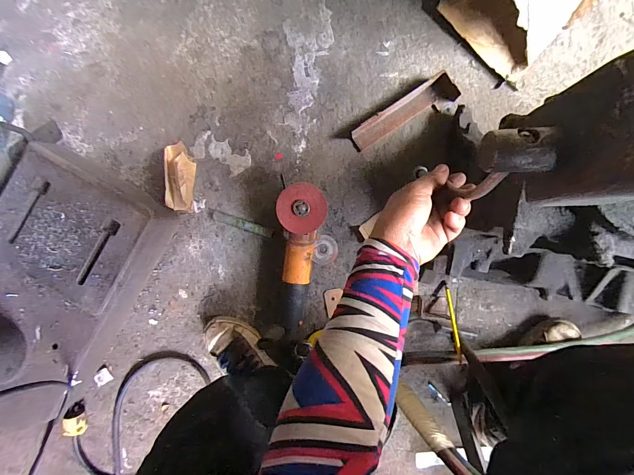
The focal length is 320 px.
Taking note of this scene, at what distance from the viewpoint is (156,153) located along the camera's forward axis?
0.703 meters

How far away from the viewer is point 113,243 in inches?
24.91

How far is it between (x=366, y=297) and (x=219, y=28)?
69.5 centimetres

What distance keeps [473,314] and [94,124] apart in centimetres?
92.0

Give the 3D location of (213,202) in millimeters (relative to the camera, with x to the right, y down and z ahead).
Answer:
(-222, -76, 698)

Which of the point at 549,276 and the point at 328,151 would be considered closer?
the point at 549,276

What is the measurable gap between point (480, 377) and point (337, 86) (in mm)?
622

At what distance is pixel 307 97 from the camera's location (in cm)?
68.5

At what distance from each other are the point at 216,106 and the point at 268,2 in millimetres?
249

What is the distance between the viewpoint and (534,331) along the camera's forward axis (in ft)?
2.143

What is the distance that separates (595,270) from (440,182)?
0.336 metres

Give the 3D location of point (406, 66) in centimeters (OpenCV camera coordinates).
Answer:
(18.7, -36.0, 67.9)

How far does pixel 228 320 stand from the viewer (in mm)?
680

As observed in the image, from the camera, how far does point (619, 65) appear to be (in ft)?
0.645

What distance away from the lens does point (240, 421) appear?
1.441ft

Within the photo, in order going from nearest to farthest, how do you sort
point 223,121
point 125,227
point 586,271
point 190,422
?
point 190,422 < point 586,271 < point 125,227 < point 223,121

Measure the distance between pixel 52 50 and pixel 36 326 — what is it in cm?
60.4

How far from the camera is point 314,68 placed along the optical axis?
2.244ft

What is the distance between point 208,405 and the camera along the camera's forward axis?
0.416 meters

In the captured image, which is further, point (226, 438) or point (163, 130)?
point (163, 130)

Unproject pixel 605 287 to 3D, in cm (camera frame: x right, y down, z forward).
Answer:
(44.6, 7.7, 50.0)

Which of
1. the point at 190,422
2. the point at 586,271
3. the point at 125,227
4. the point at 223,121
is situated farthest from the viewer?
the point at 223,121

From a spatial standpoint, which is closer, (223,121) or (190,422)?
(190,422)
